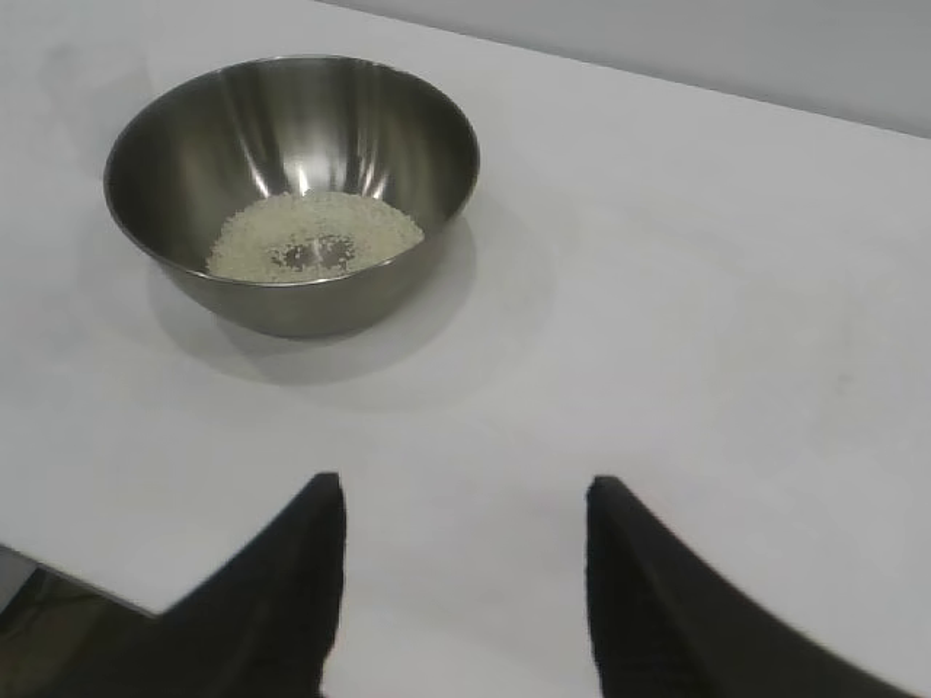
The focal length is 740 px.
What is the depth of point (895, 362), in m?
0.47
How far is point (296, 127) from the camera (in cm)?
53.5
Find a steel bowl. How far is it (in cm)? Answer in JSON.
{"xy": [298, 124], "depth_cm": 53.5}
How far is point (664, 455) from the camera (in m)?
0.42
